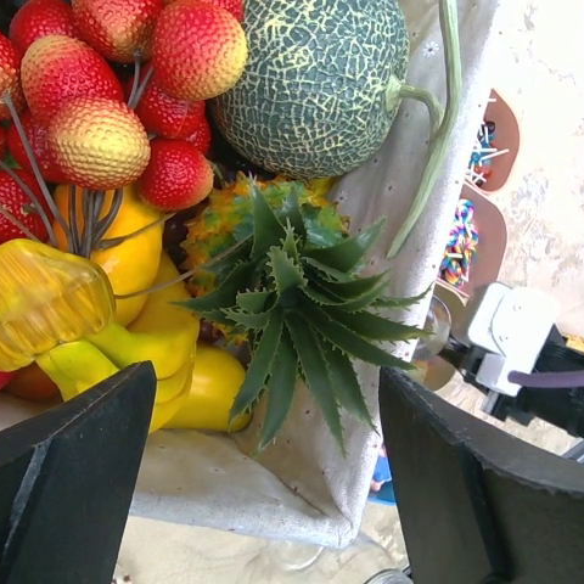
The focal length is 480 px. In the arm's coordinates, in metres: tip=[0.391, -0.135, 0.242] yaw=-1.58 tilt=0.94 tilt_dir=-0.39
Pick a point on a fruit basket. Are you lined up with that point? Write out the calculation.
Fruit basket: at (301, 492)
Spot straight below the gripper: (241, 365)
Gap right in the picture ≈ 0.058 m
Gap up in the picture ≈ -0.076 m
Picture right, in the arm's axes = (cos(yaw), sin(yaw)) = (cos(-1.58), sin(-1.58)) = (-0.009, -1.000)
Picture up, in the arm's axes = (-sin(yaw), cos(yaw)) = (1.000, -0.009)
Move = gap right * picture right + gap up * picture up = 0.058 * (-0.009, -1.000) + (-0.076) * (1.000, -0.009) = (-0.077, -0.057) m
New position = tip + move = (0.391, -0.135) + (-0.077, -0.057) = (0.314, -0.192) m
Length of the move = sqrt((-0.077)^2 + (-0.057)^2) = 0.096 m
Lined up (within 0.02 m)? 0.096 >= 0.02, so no
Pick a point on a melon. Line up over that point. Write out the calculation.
Melon: at (309, 112)
Spot straight below the gripper: (241, 365)
Gap right in the picture ≈ 0.054 m
Gap up in the picture ≈ 0.116 m
Picture right, in the arm's axes = (cos(yaw), sin(yaw)) = (cos(-1.58), sin(-1.58)) = (-0.009, -1.000)
Picture up, in the arm's axes = (-sin(yaw), cos(yaw)) = (1.000, -0.009)
Move = gap right * picture right + gap up * picture up = 0.054 * (-0.009, -1.000) + 0.116 * (1.000, -0.009) = (0.116, -0.055) m
New position = tip + move = (0.391, -0.135) + (0.116, -0.055) = (0.507, -0.190) m
Length of the move = sqrt(0.116^2 + (-0.055)^2) = 0.128 m
Lined up before the move (within 0.02 m)? 0.128 >= 0.02, so no
